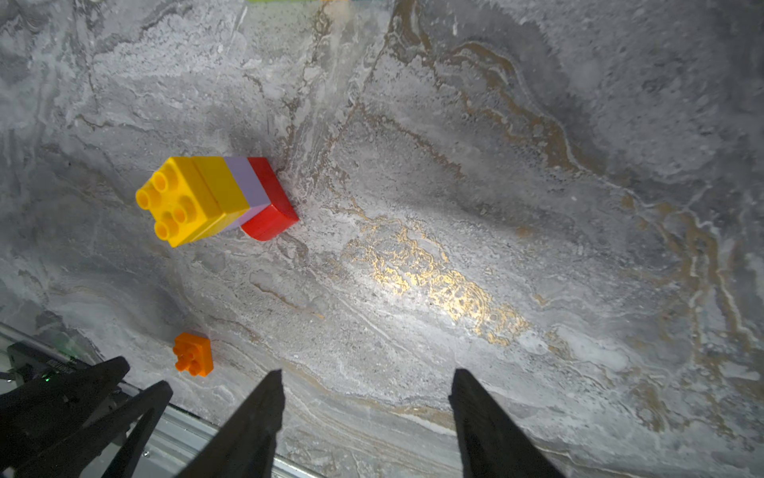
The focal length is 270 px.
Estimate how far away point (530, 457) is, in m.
0.059
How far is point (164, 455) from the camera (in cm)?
30.2
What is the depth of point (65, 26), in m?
0.208
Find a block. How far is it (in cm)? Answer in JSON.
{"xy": [192, 349], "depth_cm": 23.6}
